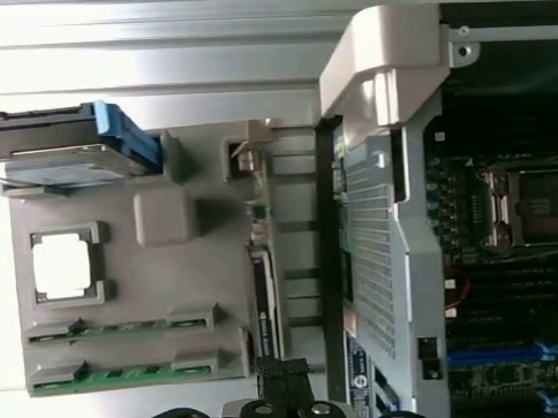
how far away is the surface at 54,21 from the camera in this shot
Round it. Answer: Looks like 0.37 m.
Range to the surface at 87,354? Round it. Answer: 0.36 m, roughly.
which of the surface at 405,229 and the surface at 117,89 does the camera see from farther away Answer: My answer is the surface at 117,89.
